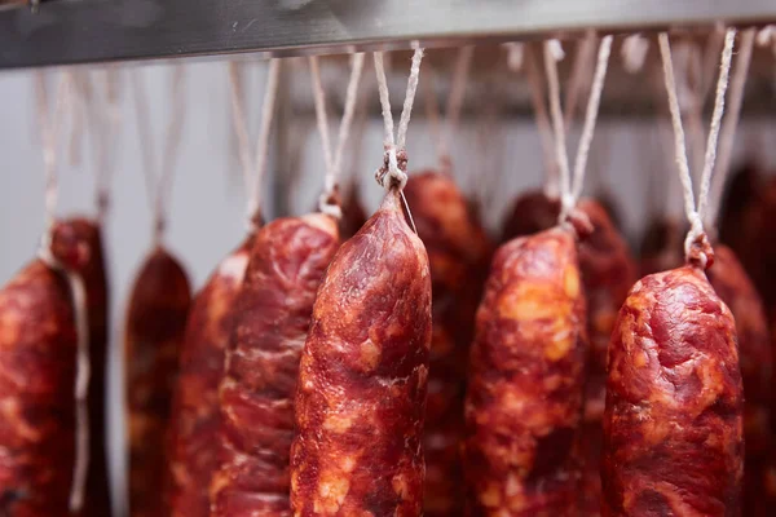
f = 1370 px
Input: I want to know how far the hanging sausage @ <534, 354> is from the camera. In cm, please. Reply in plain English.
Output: I'd estimate 57.3 cm.
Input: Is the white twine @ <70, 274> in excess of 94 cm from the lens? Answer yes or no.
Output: no
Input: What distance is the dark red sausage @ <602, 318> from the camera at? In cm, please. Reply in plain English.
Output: Maybe 68.4 cm.
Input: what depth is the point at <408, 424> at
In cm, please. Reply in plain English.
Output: It's 53.8 cm away.
